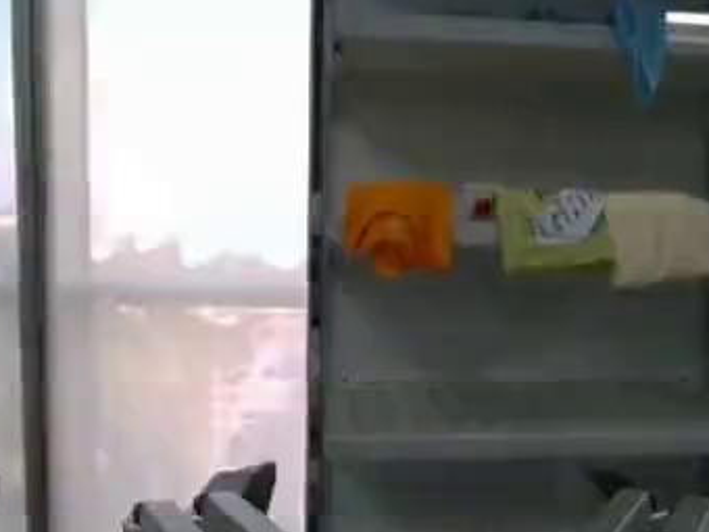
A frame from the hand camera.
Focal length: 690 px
object width the cloth located at (401, 211):
18 centimetres.
